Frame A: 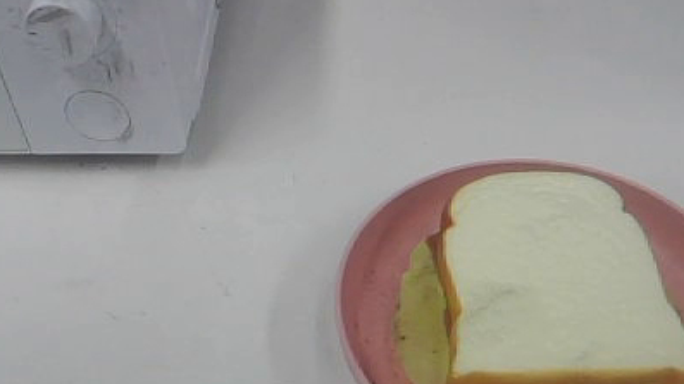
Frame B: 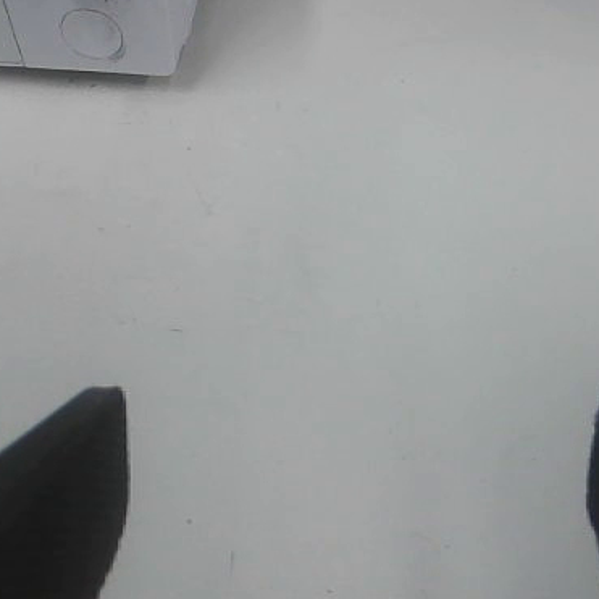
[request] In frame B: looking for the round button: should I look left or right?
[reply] left
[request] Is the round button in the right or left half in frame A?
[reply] left
